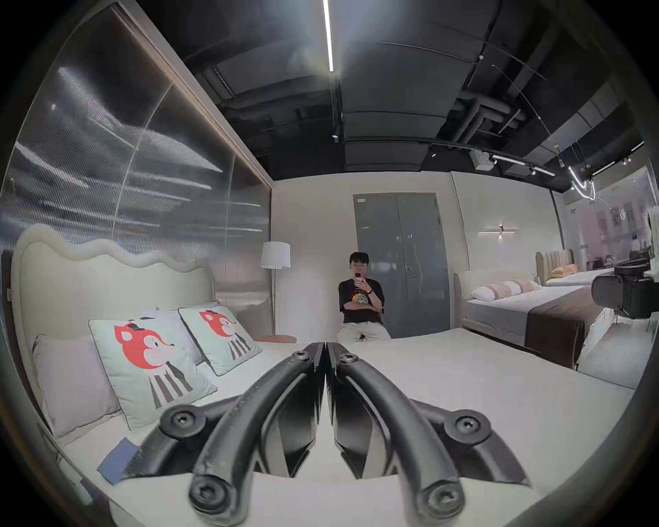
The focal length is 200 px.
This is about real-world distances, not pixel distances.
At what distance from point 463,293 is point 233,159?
3.62 meters

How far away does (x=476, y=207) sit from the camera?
2.79 metres

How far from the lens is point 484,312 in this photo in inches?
76.67

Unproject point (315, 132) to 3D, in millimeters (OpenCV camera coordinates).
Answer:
(-264, -2412, 3084)

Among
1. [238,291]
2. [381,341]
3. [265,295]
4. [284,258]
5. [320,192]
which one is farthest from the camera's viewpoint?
[320,192]

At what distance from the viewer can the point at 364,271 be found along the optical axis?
1.90 m

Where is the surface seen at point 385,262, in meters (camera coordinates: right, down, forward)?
(0.833, -0.001, 2.860)

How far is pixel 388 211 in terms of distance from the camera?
9.632ft

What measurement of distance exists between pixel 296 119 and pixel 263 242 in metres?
2.18

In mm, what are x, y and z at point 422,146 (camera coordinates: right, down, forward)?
(1334, -1693, 2298)

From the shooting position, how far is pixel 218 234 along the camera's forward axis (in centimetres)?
167.2

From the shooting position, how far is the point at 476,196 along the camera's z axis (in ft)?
9.21

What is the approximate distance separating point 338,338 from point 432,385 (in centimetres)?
104.9

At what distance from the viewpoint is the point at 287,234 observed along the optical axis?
3.02 metres

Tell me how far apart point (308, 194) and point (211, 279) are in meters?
2.17

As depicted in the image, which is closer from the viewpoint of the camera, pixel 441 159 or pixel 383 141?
pixel 383 141

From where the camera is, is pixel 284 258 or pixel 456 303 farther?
pixel 456 303

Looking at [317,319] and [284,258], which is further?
[317,319]

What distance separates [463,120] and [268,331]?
4.66 m

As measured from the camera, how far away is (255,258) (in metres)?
2.48

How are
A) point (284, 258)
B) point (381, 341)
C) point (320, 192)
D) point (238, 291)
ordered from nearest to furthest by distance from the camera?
1. point (381, 341)
2. point (238, 291)
3. point (284, 258)
4. point (320, 192)

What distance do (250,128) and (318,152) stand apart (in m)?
1.35

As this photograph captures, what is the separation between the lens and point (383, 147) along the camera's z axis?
96.14 inches
